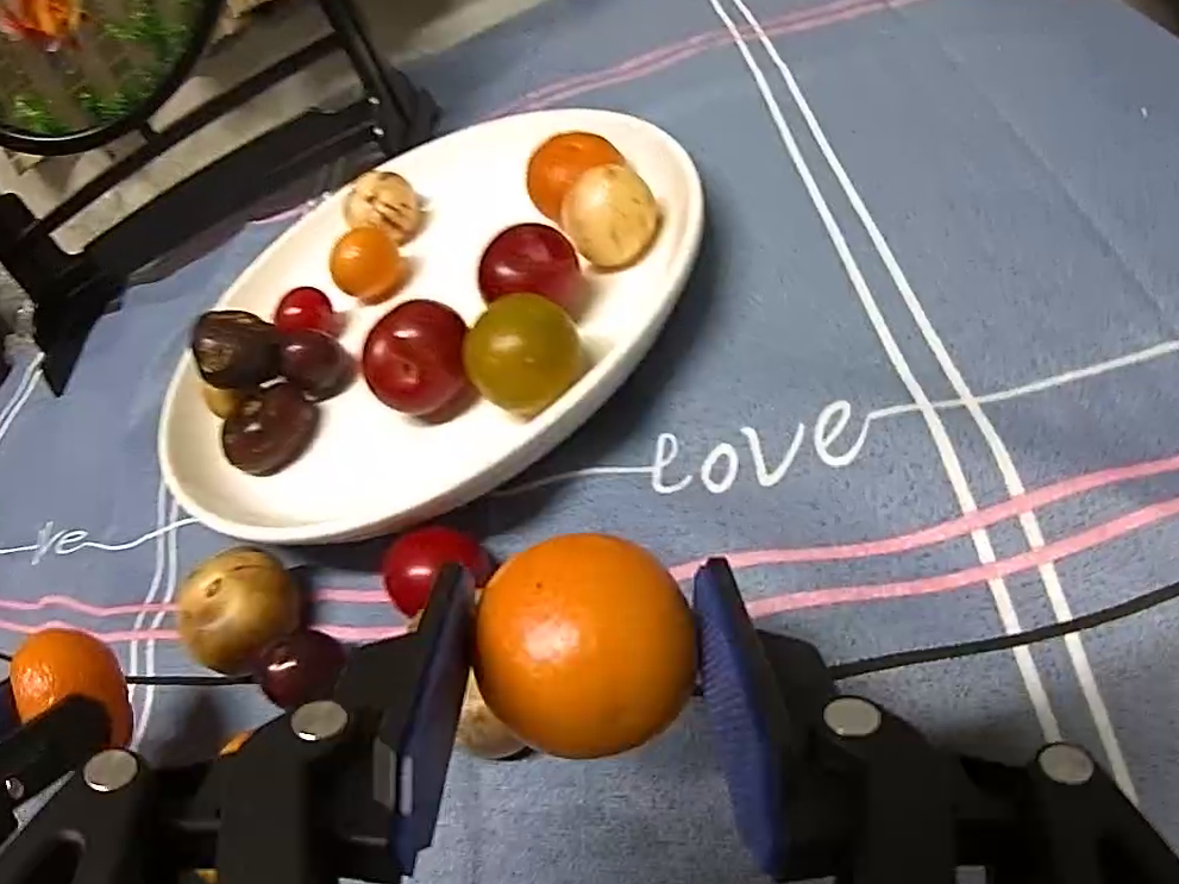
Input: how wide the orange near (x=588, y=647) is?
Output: 3 cm
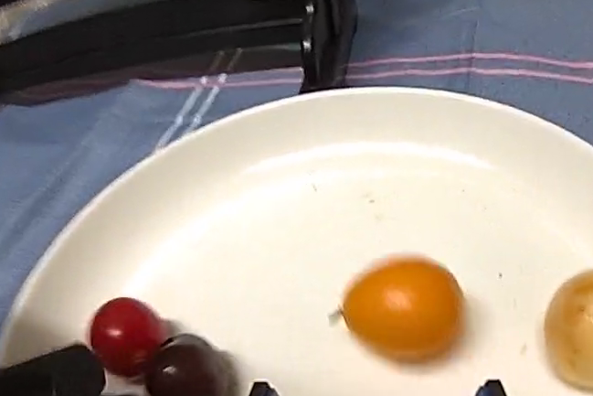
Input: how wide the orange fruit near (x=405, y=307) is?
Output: 4 cm
